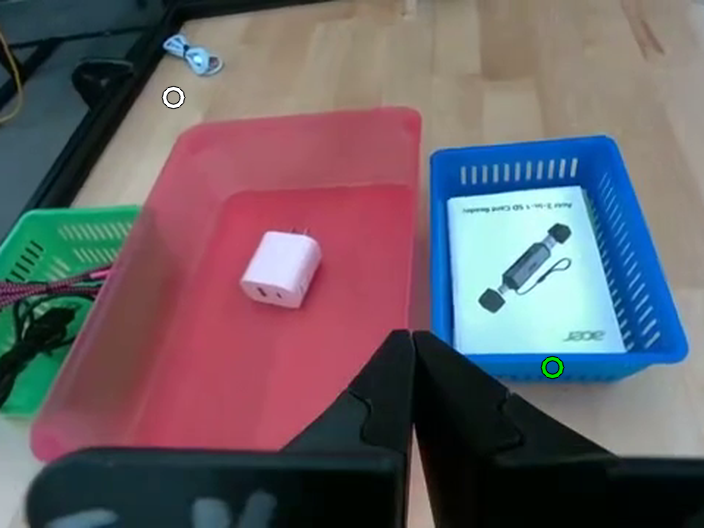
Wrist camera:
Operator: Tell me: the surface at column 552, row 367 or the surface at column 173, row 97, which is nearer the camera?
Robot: The surface at column 552, row 367 is nearer the lens.
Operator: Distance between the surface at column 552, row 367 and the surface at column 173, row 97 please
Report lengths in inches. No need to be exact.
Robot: My estimate is 19 in.
